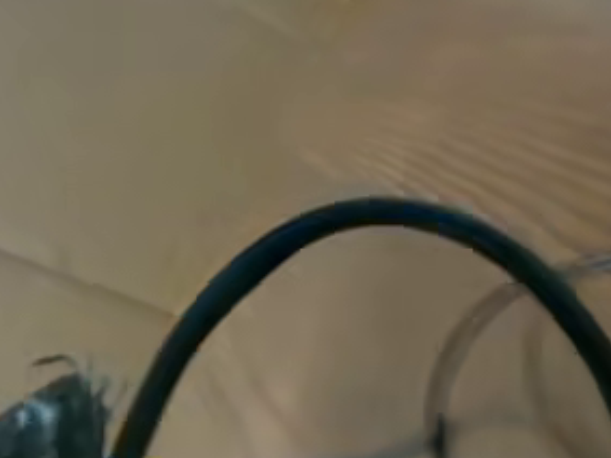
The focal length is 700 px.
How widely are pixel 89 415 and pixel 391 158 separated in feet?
1.59

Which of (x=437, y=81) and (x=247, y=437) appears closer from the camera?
(x=437, y=81)

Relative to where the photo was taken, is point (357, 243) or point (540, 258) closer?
point (540, 258)

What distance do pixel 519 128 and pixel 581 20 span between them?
7.4 centimetres

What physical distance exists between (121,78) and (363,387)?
0.53 meters

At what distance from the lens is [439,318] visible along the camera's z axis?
41.8cm

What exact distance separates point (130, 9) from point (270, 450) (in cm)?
52.8

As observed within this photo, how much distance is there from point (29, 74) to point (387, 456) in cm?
61.5

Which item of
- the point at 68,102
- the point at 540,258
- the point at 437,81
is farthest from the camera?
the point at 68,102

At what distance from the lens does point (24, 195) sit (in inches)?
33.08

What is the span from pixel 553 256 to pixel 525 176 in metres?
0.06

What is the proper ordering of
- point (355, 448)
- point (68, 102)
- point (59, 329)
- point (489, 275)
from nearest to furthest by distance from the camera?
1. point (489, 275)
2. point (355, 448)
3. point (68, 102)
4. point (59, 329)

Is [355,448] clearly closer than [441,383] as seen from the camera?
No

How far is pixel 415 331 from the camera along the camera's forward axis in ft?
1.43

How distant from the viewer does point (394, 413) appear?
1.390ft

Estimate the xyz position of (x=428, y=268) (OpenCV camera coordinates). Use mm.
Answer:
(80, 25, 449)

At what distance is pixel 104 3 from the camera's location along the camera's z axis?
2.642ft

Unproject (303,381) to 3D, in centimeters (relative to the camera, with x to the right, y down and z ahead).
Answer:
(0.0, 11.7, 55.1)

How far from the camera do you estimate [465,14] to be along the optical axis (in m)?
0.54

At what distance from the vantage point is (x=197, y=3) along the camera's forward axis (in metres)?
0.83

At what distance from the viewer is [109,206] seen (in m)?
0.87

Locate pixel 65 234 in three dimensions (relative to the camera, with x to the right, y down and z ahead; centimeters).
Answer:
(-28.4, 0.5, 86.5)

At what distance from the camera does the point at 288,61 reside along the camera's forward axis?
2.881 feet
